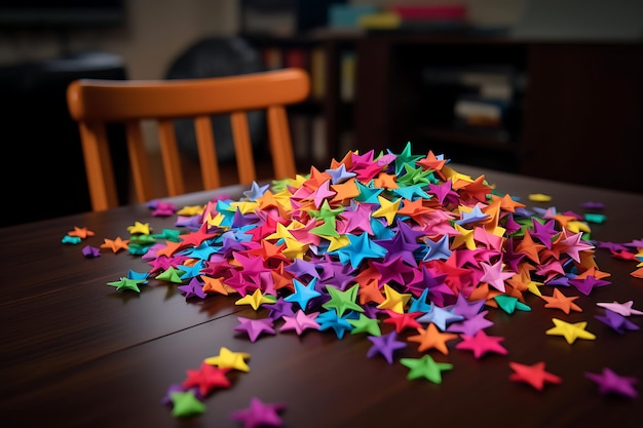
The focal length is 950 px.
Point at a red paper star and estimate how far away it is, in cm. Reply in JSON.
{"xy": [533, 375], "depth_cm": 67.0}
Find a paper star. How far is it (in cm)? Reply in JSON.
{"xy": [425, 368], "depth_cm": 68.1}
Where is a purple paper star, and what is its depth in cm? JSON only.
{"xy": [613, 383], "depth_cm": 66.1}
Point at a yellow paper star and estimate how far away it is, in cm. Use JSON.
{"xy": [570, 331], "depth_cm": 73.4}
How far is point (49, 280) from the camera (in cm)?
85.0
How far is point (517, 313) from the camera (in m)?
0.772
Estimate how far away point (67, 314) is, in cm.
77.4
